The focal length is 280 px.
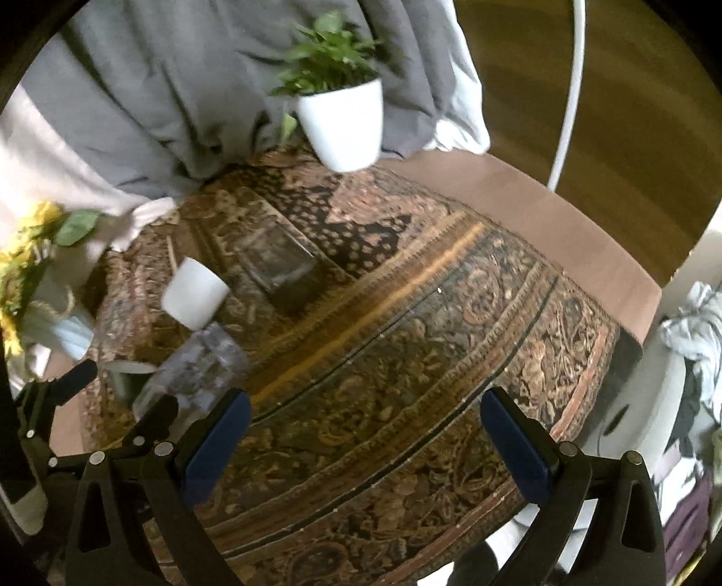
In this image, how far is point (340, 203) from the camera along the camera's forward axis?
14.87 inches

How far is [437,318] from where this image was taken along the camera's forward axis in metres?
0.259

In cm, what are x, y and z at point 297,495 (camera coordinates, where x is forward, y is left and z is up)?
(18.7, 5.6, -15.3)

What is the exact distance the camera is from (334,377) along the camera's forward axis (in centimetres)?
24.2

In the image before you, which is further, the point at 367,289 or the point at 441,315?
the point at 367,289

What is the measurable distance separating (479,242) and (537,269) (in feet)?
0.255

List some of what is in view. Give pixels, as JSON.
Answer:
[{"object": "dark cup", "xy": [128, 377]}, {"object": "dark glass tumbler", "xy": [275, 264]}]

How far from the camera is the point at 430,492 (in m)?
0.177

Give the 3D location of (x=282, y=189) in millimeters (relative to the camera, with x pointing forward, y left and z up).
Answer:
(426, 139, 204)

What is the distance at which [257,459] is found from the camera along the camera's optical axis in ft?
0.679

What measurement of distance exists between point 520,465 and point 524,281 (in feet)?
0.807

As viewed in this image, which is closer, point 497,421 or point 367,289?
point 497,421

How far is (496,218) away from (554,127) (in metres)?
0.200

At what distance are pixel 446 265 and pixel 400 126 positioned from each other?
0.933ft

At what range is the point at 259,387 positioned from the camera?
244mm

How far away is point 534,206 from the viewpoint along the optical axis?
33.2 cm

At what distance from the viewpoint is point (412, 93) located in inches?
12.96

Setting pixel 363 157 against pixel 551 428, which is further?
pixel 363 157
